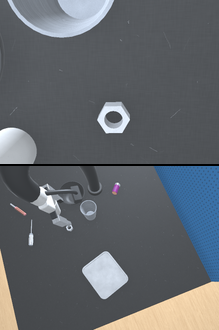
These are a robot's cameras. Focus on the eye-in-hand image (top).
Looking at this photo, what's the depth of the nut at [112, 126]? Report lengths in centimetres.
It's roughly 30.4 cm from the lens.
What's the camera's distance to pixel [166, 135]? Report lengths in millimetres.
Looks like 312 mm.
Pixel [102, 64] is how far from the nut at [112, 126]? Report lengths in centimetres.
Best guess: 7.2 cm.
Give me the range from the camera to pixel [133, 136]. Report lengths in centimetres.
The camera is 31.5 cm from pixel [133, 136].
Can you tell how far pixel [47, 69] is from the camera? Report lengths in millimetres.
Its depth is about 305 mm.
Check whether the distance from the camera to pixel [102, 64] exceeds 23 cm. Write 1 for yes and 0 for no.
1
